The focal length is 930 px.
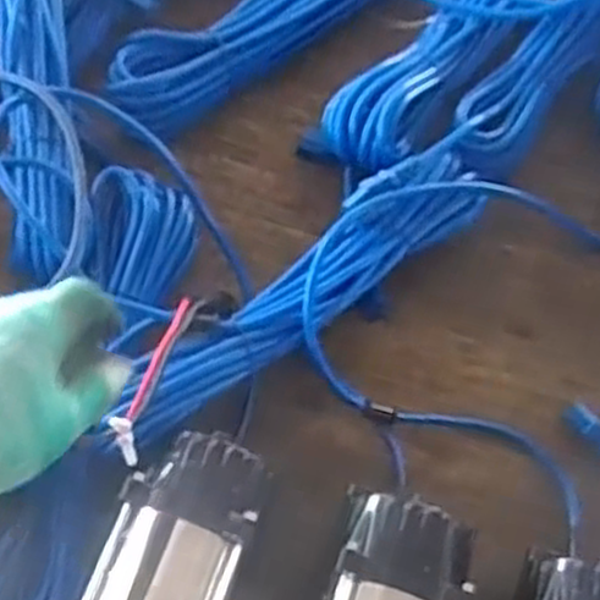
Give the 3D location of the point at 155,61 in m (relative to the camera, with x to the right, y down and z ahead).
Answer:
(-0.113, -0.181, 0.744)

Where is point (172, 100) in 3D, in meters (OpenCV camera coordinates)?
(-0.102, -0.154, 0.757)

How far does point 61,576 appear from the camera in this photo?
1.815 ft

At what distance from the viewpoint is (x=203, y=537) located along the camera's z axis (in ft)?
1.801

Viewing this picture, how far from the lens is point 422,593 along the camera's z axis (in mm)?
550

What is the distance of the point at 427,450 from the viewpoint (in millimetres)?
671

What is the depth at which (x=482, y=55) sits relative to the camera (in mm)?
803

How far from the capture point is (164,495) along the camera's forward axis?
1.850 feet

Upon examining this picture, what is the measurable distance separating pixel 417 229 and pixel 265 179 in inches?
5.83

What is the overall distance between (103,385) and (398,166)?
13.37 inches

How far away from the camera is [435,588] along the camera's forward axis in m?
0.552

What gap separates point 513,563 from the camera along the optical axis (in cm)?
61.6

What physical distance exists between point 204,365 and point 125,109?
0.786 feet

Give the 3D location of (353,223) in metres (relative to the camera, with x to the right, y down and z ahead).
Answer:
(0.036, -0.052, 0.683)

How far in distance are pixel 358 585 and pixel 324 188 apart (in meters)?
0.362

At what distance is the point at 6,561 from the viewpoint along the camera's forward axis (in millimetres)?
548

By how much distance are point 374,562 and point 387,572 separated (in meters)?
0.010

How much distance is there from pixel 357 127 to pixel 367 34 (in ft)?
0.482
